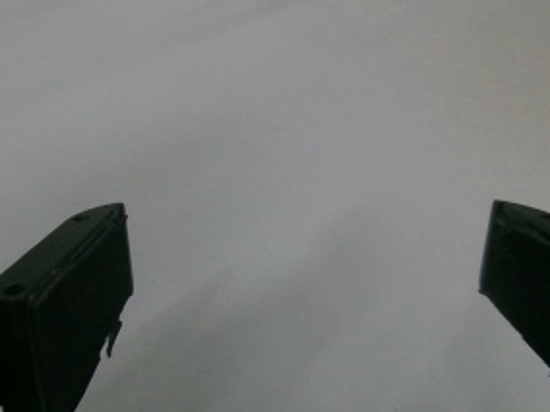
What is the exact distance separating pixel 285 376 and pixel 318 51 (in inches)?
6.25

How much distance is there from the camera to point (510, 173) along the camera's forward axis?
17.9 centimetres

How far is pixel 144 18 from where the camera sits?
0.215 m

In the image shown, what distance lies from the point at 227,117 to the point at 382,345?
10.9 centimetres

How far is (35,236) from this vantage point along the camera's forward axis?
139 mm

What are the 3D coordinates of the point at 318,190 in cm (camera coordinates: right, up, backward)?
(1.7, 0.6, -16.3)

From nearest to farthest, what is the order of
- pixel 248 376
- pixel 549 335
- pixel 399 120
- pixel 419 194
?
pixel 549 335, pixel 248 376, pixel 419 194, pixel 399 120

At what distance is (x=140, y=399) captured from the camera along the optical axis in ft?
0.378

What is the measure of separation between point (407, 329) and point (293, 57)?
0.140 meters

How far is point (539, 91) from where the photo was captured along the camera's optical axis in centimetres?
21.4

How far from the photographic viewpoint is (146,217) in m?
0.148

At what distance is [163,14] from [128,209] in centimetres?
12.5

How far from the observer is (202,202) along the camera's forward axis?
0.506ft

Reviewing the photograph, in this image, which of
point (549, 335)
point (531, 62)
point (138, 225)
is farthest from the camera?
point (531, 62)

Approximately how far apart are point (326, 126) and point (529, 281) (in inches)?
4.55

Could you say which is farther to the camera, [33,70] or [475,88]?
[475,88]

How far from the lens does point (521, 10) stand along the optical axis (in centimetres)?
26.0

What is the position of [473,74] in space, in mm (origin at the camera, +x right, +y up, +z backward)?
(102, 68, -217)

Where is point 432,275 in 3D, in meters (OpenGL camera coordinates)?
(0.054, -0.024, -0.147)

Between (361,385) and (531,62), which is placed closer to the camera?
(361,385)

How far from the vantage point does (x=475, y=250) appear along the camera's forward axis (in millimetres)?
155
